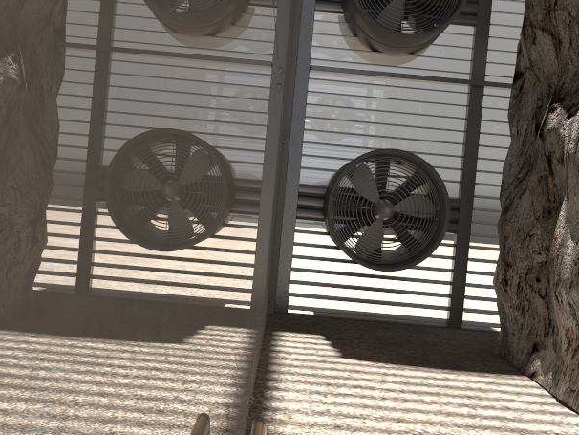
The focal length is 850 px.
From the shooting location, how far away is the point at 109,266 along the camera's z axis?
727mm

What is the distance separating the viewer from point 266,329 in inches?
422

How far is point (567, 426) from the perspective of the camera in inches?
275

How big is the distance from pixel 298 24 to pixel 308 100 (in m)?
1.11

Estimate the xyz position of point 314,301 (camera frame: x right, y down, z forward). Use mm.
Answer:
(375, 1242, 12519)

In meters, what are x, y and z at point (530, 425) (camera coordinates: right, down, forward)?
(1.97, 1.70, 6.91)

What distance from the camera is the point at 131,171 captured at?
786mm

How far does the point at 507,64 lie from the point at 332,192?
345cm

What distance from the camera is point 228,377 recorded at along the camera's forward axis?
2851 millimetres

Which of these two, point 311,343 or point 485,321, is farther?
point 485,321

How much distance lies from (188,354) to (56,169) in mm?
960

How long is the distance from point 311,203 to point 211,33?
1101 centimetres

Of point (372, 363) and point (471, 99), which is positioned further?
point (471, 99)

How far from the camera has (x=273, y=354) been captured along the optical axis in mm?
9062

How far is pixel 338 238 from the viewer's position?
11017 mm

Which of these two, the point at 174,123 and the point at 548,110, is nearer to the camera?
the point at 174,123

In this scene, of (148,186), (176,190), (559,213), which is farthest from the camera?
(559,213)

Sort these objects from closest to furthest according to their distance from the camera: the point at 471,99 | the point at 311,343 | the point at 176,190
1. the point at 176,190
2. the point at 311,343
3. the point at 471,99

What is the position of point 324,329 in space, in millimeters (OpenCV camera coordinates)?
(459, 1469, 11144)

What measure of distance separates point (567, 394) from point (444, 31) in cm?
637

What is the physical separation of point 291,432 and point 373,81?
24.2 ft

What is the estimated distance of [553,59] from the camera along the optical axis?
9320 millimetres

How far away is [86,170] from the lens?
61 cm
